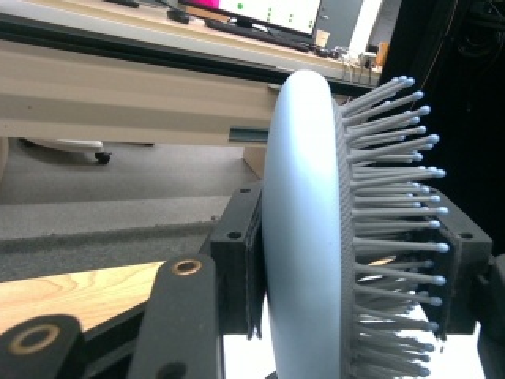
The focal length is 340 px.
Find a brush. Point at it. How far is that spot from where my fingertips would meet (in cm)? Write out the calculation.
Where the fingertips would meet: at (329, 212), depth ~ 11.4 cm
Brush: at (352, 210), depth ~ 8.4 cm
Forward = object depth - fingertip depth = 8.4 - 11.4 = -3.0 cm
Right of the fingertips ~ 0.3 cm
Down from the fingertips ~ -0.2 cm
Distance = sqrt(forward**2 + right**2 + down**2) = sqrt((-3.0)**2 + 0.3**2 + (-0.2)**2) = 3.0 cm
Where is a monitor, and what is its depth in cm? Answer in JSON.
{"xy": [289, 16], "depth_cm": 156.9}
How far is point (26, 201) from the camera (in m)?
1.30
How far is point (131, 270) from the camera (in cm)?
34.8
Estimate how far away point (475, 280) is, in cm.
7.8
